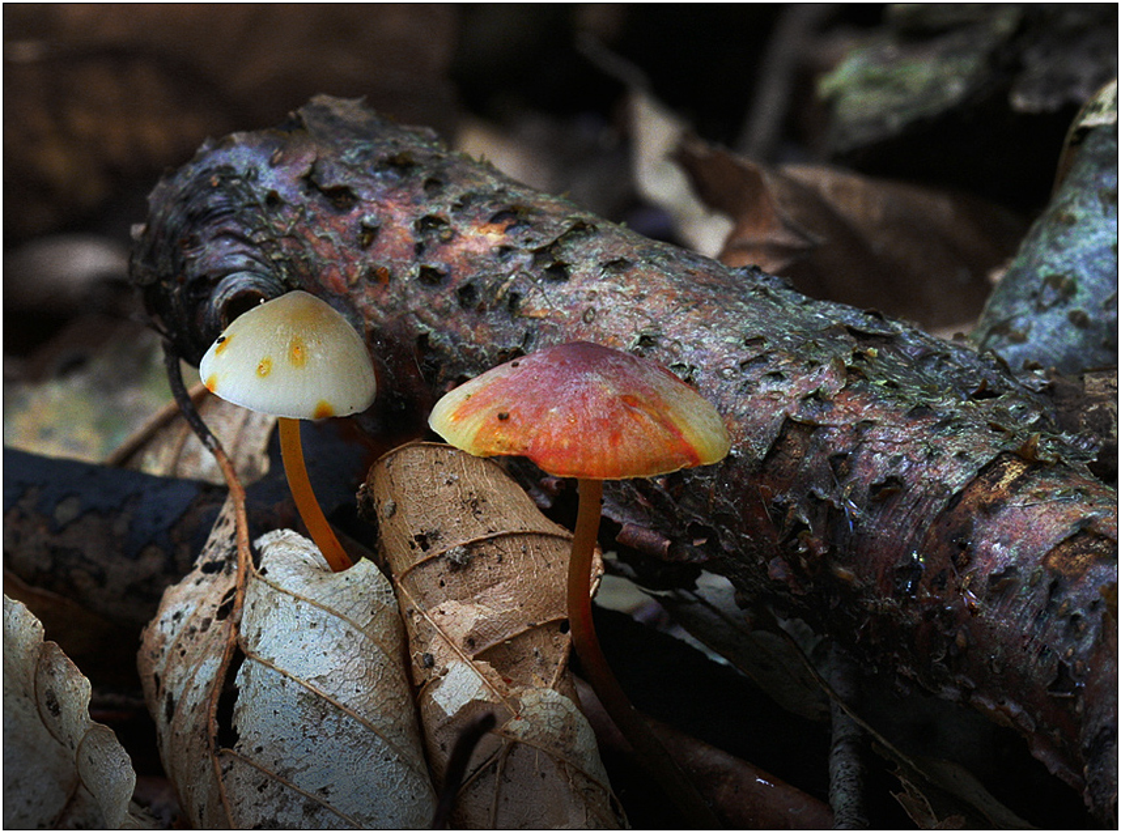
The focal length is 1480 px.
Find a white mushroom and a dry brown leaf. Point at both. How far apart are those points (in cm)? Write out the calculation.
White mushroom: pixel (293, 385), depth ≈ 15.8 cm
Dry brown leaf: pixel (488, 637), depth ≈ 16.8 cm
Difference in the image plane ≈ 3.5 cm
Depth difference = 16.8 - 15.8 = 1.0 cm
Distance = √(difference in the image plane² + depth difference²) = √(3.5² + 1.0²) = 3.6 cm
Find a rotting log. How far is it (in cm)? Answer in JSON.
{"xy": [799, 395], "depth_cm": 17.3}
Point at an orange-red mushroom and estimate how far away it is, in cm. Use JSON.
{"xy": [590, 447], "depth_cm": 14.6}
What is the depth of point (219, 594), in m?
0.178
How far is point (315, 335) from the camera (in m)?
0.161
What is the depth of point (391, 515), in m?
0.176
